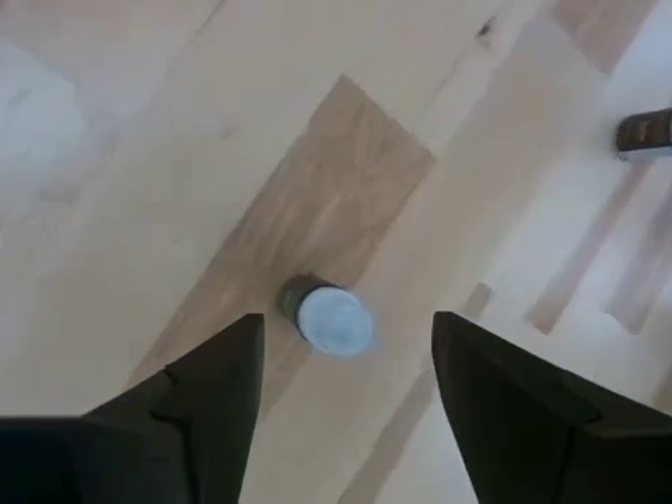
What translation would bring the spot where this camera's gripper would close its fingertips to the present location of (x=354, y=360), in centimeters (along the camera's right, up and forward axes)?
(0.3, -2.0, 6.0)

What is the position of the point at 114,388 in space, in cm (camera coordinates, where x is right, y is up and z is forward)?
(-7.2, -4.4, 14.2)

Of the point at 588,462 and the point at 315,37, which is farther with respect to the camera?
the point at 315,37

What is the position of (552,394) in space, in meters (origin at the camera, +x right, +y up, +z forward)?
(0.031, -0.021, 0.067)

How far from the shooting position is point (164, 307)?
145 mm

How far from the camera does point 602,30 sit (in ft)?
0.64

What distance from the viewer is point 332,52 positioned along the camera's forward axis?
15.5 centimetres

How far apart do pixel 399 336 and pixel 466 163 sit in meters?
0.07

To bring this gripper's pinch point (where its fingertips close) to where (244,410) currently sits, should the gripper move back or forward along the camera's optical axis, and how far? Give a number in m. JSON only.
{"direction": "back", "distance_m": 0.025}

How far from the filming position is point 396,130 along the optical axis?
0.17 metres

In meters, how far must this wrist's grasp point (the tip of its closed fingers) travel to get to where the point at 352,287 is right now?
0.06

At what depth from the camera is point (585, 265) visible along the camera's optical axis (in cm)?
20.4

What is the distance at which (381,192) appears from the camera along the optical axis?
6.57 inches

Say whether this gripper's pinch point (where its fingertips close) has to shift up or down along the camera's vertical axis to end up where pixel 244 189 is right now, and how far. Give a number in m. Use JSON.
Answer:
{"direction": "up", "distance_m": 0.041}

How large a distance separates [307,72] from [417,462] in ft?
0.51

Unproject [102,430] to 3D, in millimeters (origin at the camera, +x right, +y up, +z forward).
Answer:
(-21, -16, 40)

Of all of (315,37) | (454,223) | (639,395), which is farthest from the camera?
(639,395)

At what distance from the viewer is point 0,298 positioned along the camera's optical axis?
12.8 centimetres

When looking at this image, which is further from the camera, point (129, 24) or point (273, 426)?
point (273, 426)

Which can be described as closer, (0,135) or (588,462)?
(588,462)

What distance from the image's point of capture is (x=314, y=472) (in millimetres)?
169

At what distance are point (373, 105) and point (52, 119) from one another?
0.338 ft

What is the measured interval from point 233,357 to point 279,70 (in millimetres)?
106

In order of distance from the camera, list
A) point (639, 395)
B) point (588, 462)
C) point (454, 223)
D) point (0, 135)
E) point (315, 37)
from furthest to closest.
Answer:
point (639, 395) → point (454, 223) → point (315, 37) → point (0, 135) → point (588, 462)

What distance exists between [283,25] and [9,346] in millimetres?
133

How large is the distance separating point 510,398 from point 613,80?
0.599 ft

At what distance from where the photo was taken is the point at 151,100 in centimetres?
13.7
